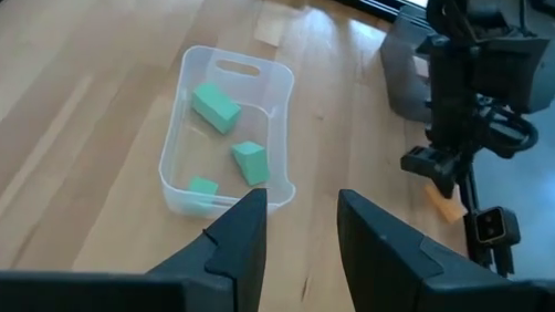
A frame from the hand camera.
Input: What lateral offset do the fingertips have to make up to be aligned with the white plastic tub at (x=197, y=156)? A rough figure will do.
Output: left by 10 centimetres
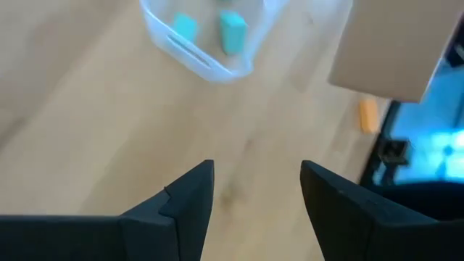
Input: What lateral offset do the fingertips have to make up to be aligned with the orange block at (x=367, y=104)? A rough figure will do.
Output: right by 24 centimetres
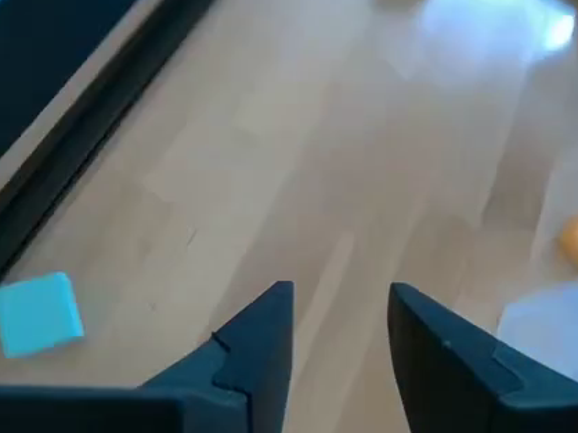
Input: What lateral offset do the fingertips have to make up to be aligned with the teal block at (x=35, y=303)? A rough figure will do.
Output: left by 13 centimetres
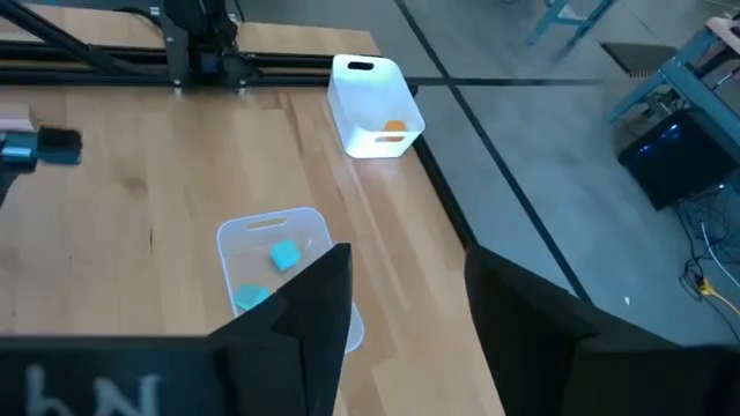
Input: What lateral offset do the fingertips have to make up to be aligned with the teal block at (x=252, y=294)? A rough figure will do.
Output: left by 17 centimetres
